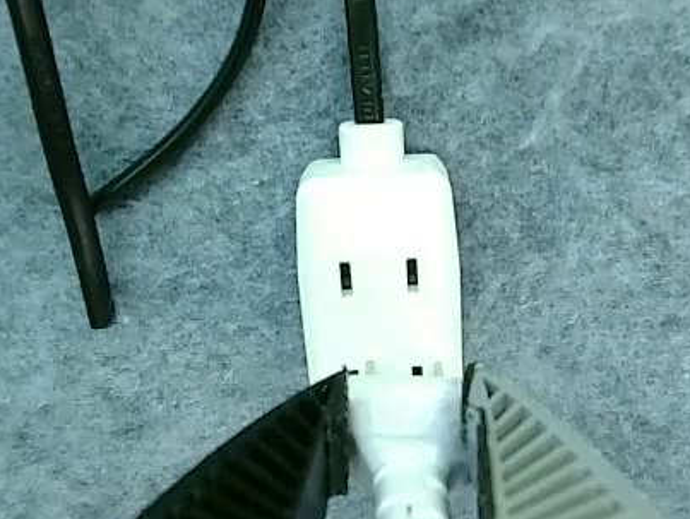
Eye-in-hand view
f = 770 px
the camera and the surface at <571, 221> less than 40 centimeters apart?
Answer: Yes.
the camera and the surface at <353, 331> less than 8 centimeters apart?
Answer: No.
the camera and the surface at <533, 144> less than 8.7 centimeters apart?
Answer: No.
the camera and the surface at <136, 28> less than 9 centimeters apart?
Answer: No.
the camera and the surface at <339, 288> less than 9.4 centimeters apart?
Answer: No.
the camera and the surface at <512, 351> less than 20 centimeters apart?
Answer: Yes.
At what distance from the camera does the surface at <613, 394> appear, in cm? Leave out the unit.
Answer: 16.2
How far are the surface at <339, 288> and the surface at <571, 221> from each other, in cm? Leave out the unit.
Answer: 4.8
